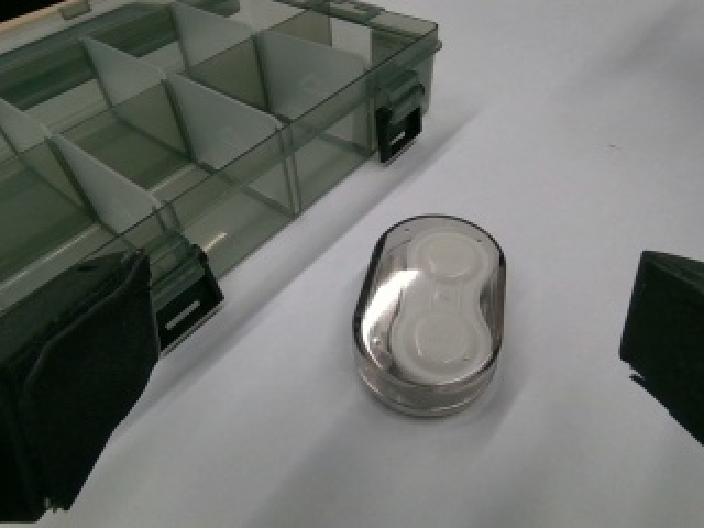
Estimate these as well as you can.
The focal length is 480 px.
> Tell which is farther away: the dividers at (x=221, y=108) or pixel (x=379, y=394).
the dividers at (x=221, y=108)
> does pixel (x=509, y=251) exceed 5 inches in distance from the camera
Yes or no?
yes
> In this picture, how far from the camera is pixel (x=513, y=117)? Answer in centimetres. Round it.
23 centimetres
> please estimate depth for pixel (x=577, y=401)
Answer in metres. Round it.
0.13 metres
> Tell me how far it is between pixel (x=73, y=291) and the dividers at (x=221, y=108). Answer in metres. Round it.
0.12 metres
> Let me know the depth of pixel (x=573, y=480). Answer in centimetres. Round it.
12 centimetres
